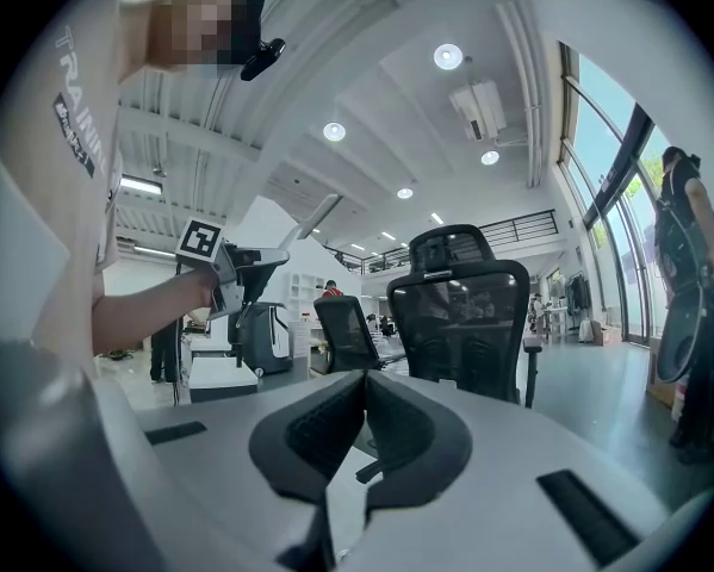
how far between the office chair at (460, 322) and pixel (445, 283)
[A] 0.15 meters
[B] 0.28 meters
A
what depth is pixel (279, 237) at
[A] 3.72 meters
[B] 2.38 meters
A
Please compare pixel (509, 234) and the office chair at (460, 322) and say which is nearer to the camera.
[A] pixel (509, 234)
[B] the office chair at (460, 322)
B
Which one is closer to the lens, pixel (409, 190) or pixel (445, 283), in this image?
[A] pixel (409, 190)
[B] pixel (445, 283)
B
